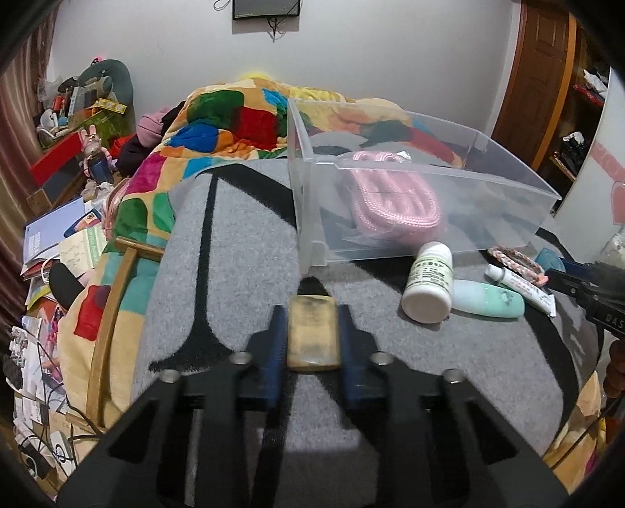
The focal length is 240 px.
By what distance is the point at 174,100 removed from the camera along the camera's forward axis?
1.192 m

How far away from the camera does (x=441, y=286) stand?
115 millimetres

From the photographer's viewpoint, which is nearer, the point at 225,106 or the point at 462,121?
the point at 225,106

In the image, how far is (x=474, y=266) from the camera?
16.4 centimetres

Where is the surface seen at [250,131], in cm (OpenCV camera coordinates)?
(-16.8, -33.0, 57.6)

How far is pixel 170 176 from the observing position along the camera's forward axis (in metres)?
0.408

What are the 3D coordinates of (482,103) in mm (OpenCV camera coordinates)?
(1603, -1415, 1504)

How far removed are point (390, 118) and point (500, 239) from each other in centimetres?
17.2

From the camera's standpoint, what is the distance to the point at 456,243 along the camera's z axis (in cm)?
16.4

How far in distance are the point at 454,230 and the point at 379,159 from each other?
0.101m

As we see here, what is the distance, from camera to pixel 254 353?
0.276 ft

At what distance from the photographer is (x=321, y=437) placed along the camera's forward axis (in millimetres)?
85

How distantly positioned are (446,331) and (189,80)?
1.789 m

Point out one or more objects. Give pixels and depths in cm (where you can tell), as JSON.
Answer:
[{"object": "flat amber block", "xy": [313, 332], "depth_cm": 11.3}, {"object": "colourful quilt", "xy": [242, 121], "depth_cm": 55.7}, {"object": "mint bottle", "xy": [488, 299], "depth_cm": 12.7}, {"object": "pink rope", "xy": [391, 199]}, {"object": "clear plastic bin", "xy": [430, 184]}, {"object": "wooden door", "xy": [543, 78]}]

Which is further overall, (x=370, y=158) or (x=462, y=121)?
(x=462, y=121)

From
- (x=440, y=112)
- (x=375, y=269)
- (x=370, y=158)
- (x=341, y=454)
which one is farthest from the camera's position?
(x=440, y=112)

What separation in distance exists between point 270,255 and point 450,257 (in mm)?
119

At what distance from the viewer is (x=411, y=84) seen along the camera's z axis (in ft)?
4.593
